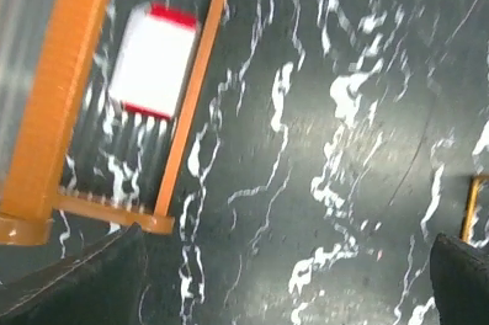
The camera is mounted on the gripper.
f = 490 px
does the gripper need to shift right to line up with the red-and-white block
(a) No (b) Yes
(a)
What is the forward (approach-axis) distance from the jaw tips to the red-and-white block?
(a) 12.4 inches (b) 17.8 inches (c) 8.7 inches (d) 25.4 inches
(c)
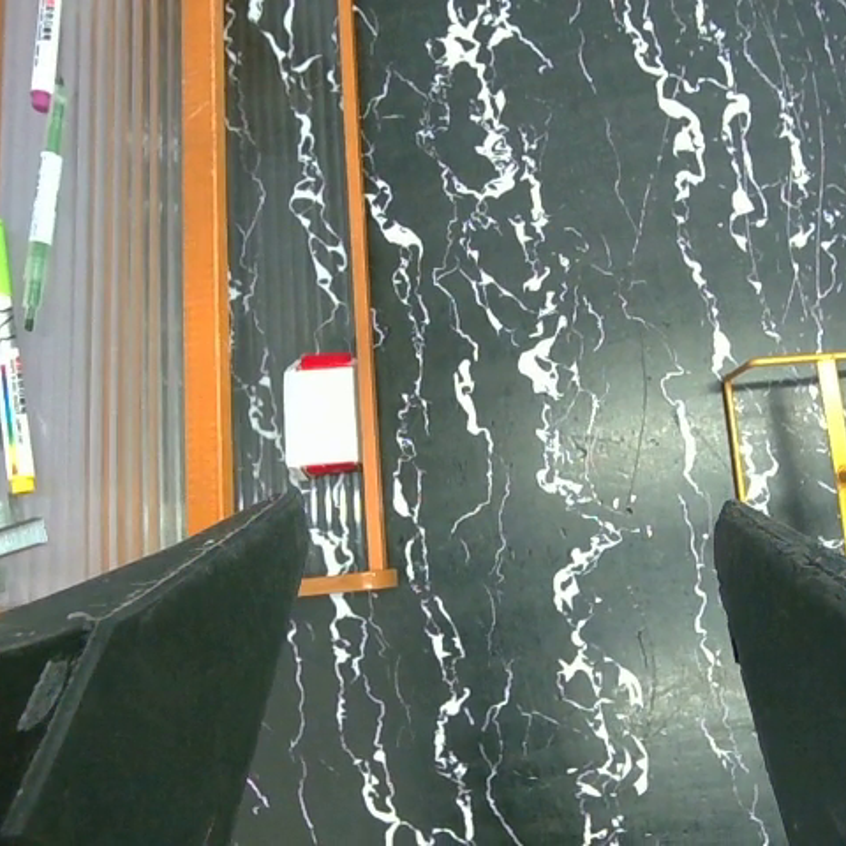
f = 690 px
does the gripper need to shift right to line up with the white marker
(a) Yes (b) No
(b)
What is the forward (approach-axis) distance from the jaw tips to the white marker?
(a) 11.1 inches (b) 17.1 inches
(a)
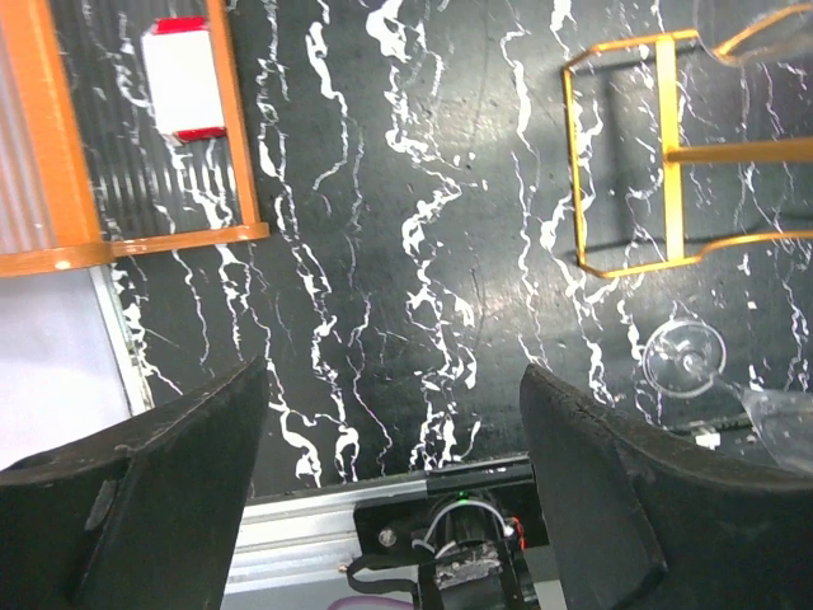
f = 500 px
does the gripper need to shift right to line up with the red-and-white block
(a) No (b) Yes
(a)
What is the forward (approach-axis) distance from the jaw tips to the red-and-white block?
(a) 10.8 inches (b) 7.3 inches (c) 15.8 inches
(a)
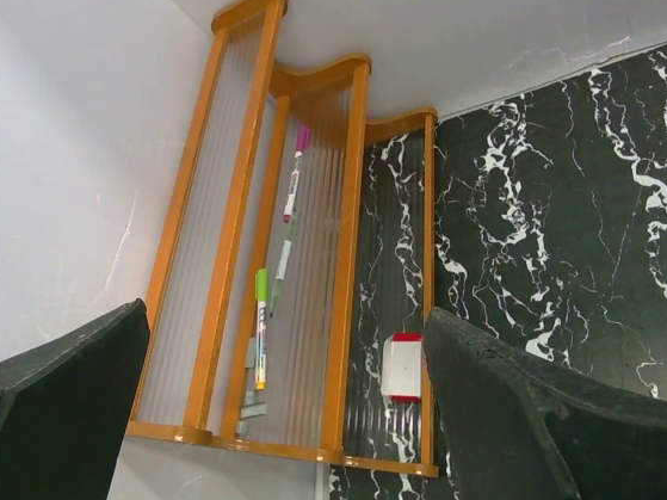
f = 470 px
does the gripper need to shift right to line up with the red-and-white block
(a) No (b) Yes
(b)
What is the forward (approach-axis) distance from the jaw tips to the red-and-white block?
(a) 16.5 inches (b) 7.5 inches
(b)
